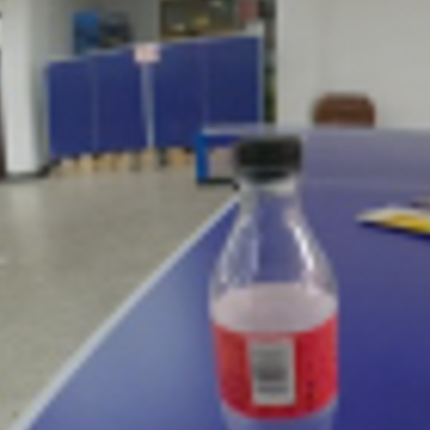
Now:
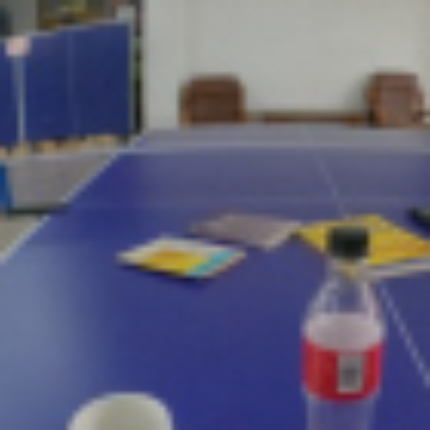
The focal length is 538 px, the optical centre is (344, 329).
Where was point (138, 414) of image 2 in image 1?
out of view
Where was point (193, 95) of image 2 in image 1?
[324, 112]
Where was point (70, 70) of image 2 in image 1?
[201, 80]
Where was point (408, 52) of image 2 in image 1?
out of view
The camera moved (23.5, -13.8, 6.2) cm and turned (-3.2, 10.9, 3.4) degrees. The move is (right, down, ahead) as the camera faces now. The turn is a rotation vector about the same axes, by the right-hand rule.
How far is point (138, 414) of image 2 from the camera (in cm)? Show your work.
In image 1: out of view, so can't triangulate
Depth by eye ≈ 45.9 cm
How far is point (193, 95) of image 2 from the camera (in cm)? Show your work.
In image 1: (324, 112)
Lens distortion: too large to triangulate
Depth by eye ≈ 534.0 cm
